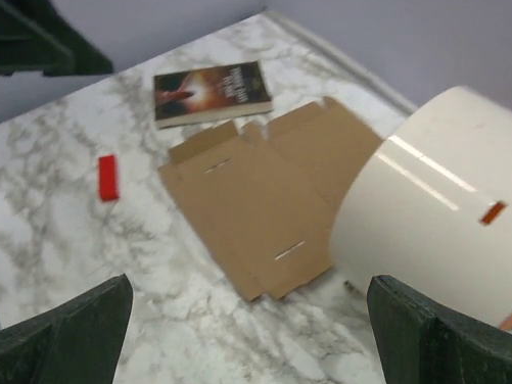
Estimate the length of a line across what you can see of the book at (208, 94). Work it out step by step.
Real span ~ 20.2 cm
Opposite edges: (155, 102), (264, 86)
Span in pixels = sqrt((264 - 155)**2 + (102 - 86)**2) = 110 px
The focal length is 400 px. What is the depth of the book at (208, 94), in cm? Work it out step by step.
Distance from the camera = focal length * real span / span in pixels = 400 * 20.2 / 110 = 73.5 cm
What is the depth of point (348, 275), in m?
0.434
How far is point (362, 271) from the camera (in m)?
0.398
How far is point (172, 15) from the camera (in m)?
0.834
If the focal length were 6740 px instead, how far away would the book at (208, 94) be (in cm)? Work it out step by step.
Distance from the camera = focal length * real span / span in pixels = 6740 * 20.2 / 110 = 1237.7 cm
